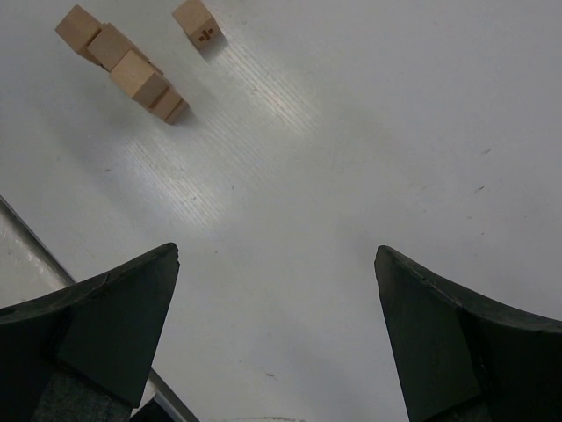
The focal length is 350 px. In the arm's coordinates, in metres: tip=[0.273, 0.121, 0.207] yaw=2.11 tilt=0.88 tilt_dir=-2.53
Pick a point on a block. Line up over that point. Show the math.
Block: pixel (79, 28)
Where the gripper would land: (303, 228)
Offset right in the picture: about -0.184 m
Offset up in the picture: about 0.170 m
Picture right, in the arm's axes = (cos(yaw), sin(yaw)) = (cos(2.11), sin(2.11)) = (-0.513, 0.858)
Picture up, in the arm's axes = (-sin(yaw), cos(yaw)) = (-0.858, -0.513)
Move = offset right * picture right + offset up * picture up = -0.184 * (-0.513, 0.858) + 0.170 * (-0.858, -0.513) = (-0.051, -0.245) m
Target = tip + move = (0.273, 0.121) + (-0.051, -0.245) = (0.222, -0.124) m
Distance to move = sqrt((-0.051)^2 + (-0.245)^2) = 0.250 m
Lined up to begin with (within 0.02 m)? 0.250 >= 0.02, so no
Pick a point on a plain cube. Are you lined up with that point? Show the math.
Plain cube: pixel (133, 74)
Where the gripper would land: (303, 228)
Offset right in the picture: about -0.135 m
Offset up in the picture: about 0.130 m
Picture right, in the arm's axes = (cos(yaw), sin(yaw)) = (cos(2.11), sin(2.11)) = (-0.513, 0.858)
Picture up, in the arm's axes = (-sin(yaw), cos(yaw)) = (-0.858, -0.513)
Move = offset right * picture right + offset up * picture up = -0.135 * (-0.513, 0.858) + 0.130 * (-0.858, -0.513) = (-0.042, -0.183) m
Target = tip + move = (0.273, 0.121) + (-0.042, -0.183) = (0.231, -0.062) m
Distance to move = sqrt((-0.042)^2 + (-0.183)^2) = 0.188 m
Lined up (within 0.02 m)? 0.188 >= 0.02, so no
